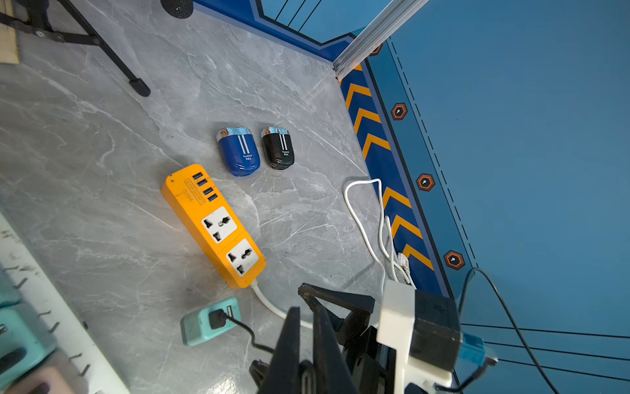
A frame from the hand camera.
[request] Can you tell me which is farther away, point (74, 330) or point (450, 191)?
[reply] Point (450, 191).
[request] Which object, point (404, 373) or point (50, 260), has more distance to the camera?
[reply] Point (50, 260).
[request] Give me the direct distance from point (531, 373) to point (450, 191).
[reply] 40.3 centimetres.
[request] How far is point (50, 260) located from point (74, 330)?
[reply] 6.7 centimetres.
